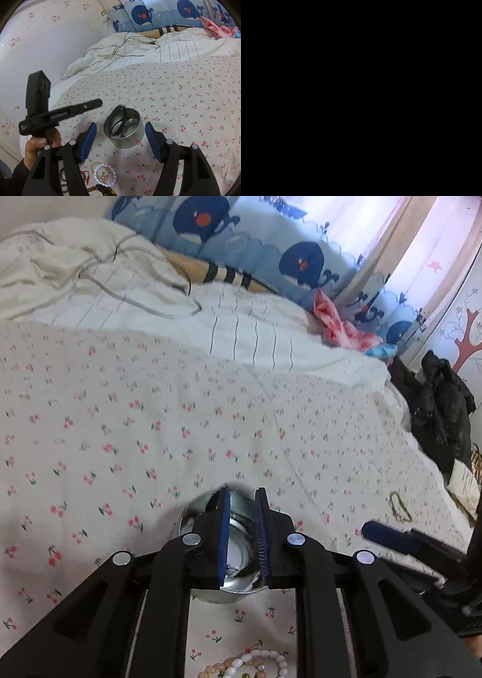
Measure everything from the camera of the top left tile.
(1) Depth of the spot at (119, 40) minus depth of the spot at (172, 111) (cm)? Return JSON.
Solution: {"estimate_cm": 53.0}
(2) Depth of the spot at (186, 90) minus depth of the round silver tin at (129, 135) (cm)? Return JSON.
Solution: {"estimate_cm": 5.2}
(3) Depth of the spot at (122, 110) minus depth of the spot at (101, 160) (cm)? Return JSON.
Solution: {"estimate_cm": 5.6}
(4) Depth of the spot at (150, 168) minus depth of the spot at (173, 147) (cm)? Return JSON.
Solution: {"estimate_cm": 8.0}
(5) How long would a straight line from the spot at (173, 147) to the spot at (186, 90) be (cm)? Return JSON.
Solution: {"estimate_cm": 24.0}
